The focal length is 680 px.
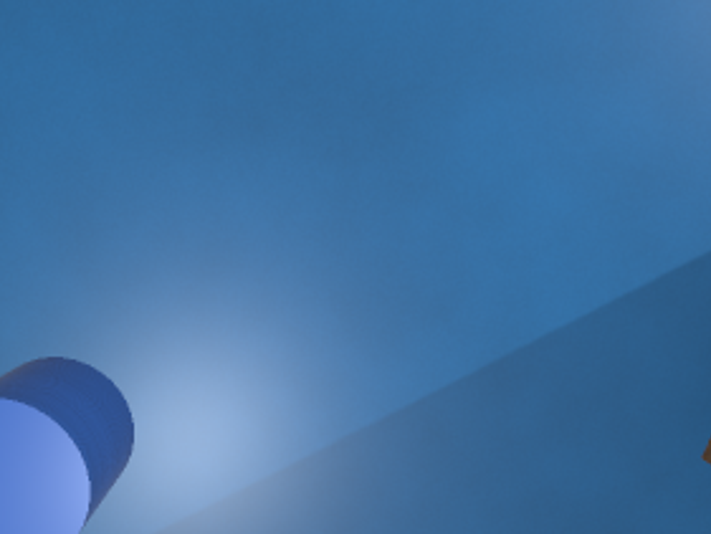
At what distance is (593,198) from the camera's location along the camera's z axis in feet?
0.505

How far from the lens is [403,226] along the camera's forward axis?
0.501 feet

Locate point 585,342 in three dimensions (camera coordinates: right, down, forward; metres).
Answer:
(0.052, 0.017, 0.158)

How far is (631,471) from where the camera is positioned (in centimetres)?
16.2

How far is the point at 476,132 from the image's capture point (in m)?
0.151

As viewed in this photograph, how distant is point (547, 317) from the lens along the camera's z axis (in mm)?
157

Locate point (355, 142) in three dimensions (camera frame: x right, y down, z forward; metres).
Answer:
(0.000, -0.027, 0.150)

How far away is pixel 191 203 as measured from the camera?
0.492 ft

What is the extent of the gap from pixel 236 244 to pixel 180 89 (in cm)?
3.5

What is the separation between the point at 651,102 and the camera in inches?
5.99

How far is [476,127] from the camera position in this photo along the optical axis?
15.1cm
